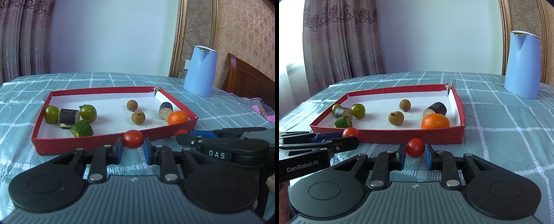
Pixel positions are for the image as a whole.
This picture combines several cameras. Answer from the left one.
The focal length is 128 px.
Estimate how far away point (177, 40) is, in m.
0.935
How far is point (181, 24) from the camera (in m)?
0.865
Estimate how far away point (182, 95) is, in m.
0.493
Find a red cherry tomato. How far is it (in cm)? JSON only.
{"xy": [133, 138], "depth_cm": 14.3}
